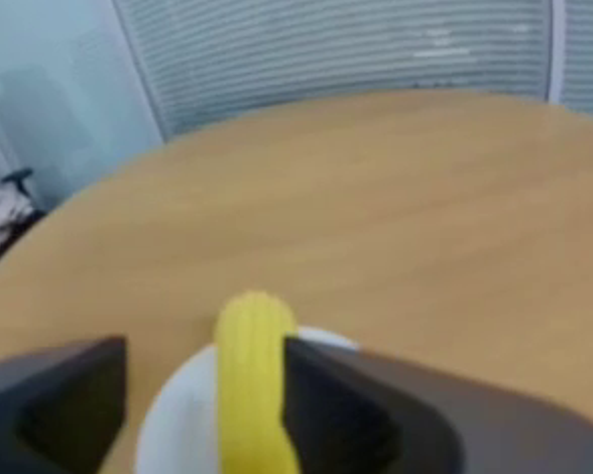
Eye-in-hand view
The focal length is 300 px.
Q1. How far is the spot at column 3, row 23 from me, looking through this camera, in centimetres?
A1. 61.2 centimetres

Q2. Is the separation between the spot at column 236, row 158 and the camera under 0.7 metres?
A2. yes

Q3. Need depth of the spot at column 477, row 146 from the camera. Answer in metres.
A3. 0.407 metres

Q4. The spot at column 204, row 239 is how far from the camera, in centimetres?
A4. 31.8 centimetres

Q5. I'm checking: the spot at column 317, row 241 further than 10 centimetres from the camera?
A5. yes

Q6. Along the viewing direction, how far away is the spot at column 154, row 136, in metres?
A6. 0.843 metres

